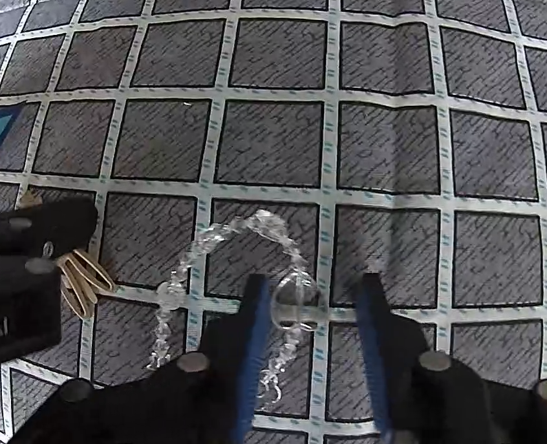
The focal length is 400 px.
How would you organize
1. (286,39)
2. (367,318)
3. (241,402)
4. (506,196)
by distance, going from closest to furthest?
(241,402) → (367,318) → (506,196) → (286,39)

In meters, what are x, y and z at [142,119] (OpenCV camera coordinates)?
(-0.053, -0.040, 0.150)

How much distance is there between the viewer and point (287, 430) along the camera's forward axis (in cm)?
12.3

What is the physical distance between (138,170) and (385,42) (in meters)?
0.11

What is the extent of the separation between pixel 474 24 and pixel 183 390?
0.17 metres

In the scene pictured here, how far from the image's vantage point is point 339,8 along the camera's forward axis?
151mm

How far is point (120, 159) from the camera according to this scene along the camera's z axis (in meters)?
0.15

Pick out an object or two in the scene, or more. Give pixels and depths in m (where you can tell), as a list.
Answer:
- clear bead bracelet (256, 229)
- large bead (295, 302): 0.131 m

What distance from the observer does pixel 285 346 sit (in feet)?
0.42

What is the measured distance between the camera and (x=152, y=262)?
138 mm

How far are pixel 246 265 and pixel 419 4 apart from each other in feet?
0.43

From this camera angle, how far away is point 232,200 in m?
0.14

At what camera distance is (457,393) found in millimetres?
67

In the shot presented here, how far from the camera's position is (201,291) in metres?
0.14

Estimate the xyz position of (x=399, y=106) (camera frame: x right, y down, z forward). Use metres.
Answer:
(0.047, -0.043, 0.140)

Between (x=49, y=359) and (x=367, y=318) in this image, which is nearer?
(x=367, y=318)

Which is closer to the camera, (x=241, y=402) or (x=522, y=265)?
(x=241, y=402)
